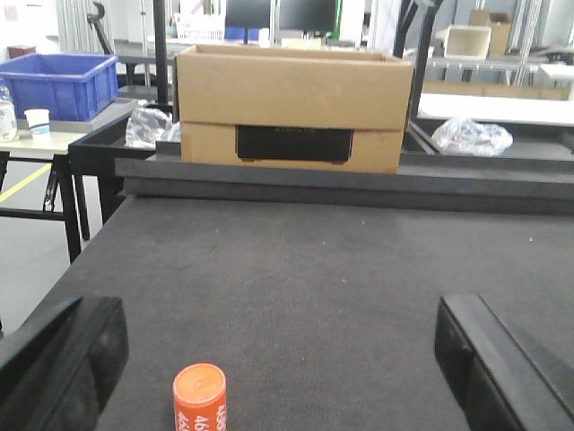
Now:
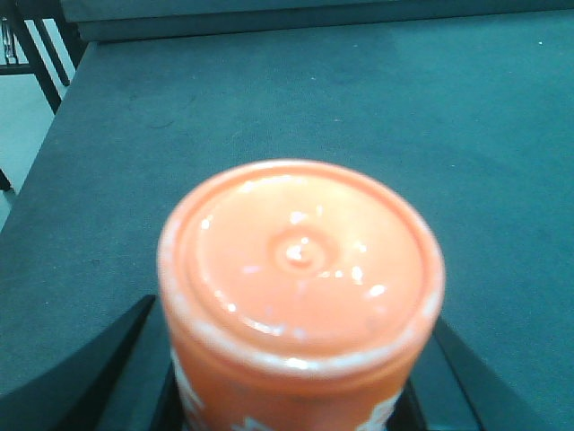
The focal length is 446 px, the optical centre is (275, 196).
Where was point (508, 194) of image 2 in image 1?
hidden
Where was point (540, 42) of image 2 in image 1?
[531, 239]
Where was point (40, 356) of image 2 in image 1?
out of view
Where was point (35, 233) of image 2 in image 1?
hidden
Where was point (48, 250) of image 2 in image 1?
hidden
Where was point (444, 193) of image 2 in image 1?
hidden
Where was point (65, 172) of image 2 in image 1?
hidden
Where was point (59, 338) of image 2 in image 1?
out of view
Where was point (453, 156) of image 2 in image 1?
hidden
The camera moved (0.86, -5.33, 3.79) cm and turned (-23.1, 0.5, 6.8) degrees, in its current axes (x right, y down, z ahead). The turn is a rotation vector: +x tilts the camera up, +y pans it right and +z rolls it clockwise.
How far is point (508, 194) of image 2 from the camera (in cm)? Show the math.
Same point in image 1: hidden, so can't triangulate
Estimated depth: about 53.2 cm
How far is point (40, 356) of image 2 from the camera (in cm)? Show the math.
Same point in image 1: out of view, so can't triangulate
Estimated depth: about 43.0 cm
